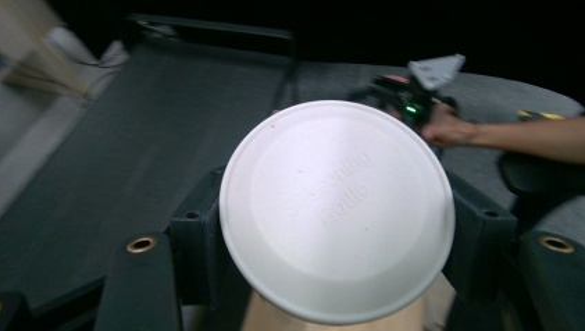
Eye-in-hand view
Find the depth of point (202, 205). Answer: 7.8 centimeters
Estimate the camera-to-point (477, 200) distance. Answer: 7.9 centimeters
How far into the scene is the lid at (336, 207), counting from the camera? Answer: 8.3 centimeters
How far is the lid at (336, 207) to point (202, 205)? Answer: 3.6 centimeters
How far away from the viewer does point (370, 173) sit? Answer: 8.7 centimeters
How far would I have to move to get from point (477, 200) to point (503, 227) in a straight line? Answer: 0.9 centimeters
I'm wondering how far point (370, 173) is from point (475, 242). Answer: 3.1 centimeters
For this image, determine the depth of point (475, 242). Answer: 7.4 centimeters
